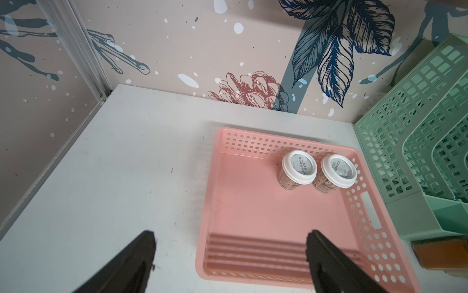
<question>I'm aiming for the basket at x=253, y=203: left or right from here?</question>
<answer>Right</answer>
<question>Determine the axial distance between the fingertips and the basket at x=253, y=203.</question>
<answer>0.207 m</answer>
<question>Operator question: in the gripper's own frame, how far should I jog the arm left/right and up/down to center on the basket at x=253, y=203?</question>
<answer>0.049 m right; 0.188 m down</answer>
